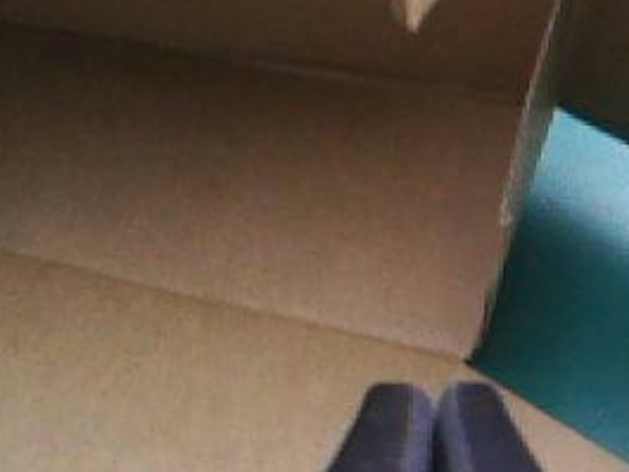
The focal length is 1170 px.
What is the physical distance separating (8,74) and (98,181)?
67mm

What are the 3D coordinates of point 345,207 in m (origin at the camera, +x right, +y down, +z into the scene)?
(0.011, -0.010, 0.411)

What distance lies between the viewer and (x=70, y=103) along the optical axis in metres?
0.459

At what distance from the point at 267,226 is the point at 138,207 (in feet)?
0.160

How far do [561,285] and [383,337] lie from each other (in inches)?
2.41

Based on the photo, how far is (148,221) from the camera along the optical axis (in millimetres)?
423

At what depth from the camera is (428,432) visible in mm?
106

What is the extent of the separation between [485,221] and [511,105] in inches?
2.06

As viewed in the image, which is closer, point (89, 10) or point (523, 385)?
point (523, 385)

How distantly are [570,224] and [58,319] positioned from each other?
0.578 ft

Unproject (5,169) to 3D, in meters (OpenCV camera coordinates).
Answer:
(-0.114, -0.025, 0.447)

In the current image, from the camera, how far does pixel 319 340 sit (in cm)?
38.3

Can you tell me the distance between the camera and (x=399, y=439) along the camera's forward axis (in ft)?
0.343

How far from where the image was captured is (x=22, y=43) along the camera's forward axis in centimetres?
47.5

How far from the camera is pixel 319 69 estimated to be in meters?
0.442

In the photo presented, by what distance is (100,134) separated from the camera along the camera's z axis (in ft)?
1.475

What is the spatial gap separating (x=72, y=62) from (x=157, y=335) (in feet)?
0.434

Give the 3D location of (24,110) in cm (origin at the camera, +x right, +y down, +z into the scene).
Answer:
(-11.0, -4.9, 46.0)

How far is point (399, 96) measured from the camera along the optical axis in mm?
436
